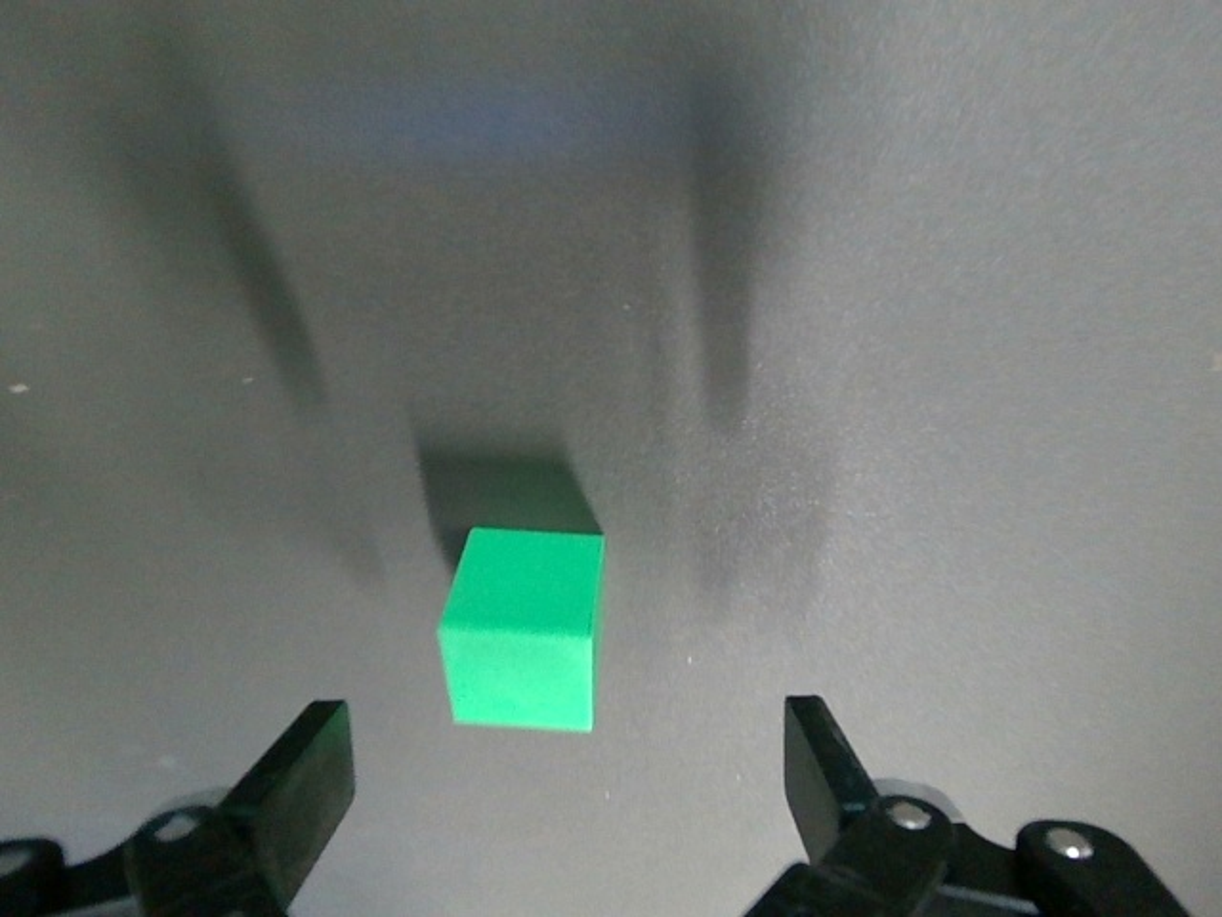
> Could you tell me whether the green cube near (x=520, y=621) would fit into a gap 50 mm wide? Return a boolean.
true
